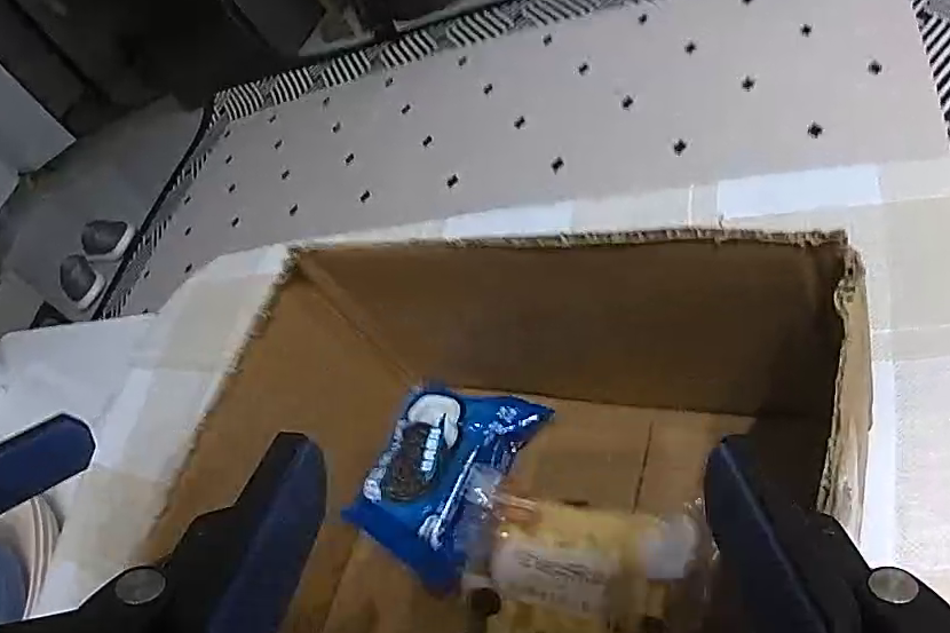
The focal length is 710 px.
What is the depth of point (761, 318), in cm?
20.2
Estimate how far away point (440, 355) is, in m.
0.292
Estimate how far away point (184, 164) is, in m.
1.953
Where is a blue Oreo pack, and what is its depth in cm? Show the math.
Location: (449, 465)
Endpoints: (393, 554), (488, 393)
Span in pixels = sqrt((488 - 393)^2 + (554 - 393)^2) = 187 px
True span ≈ 7.8 cm
Distance = focal length * true span / span in pixels = 710 * 7.8 / 187 = 29.6 cm
